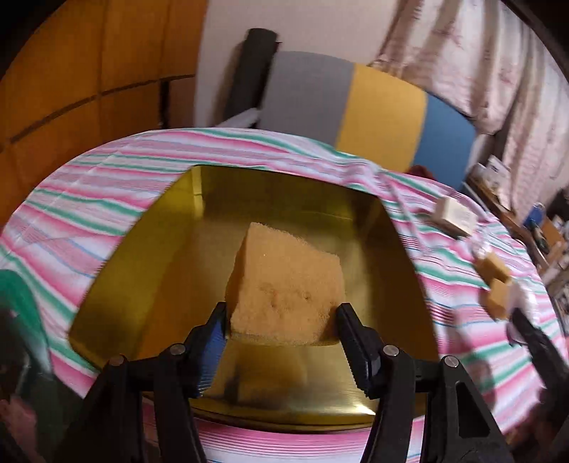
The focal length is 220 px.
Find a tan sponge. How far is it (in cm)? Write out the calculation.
Location: (285, 281)
Opposite edges: (228, 279), (344, 302)
Size in the image = √((344 - 228)² + (302 - 279)²) = 118 px
True size ≈ 6.5 cm
Depth = focal length × true size / size in the image = 220 × 6.5 / 118 = 12.1 cm
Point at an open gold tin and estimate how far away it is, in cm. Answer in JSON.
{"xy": [142, 264], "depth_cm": 19.3}
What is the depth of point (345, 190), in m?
0.287
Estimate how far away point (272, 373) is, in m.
0.156
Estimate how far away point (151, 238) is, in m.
0.207
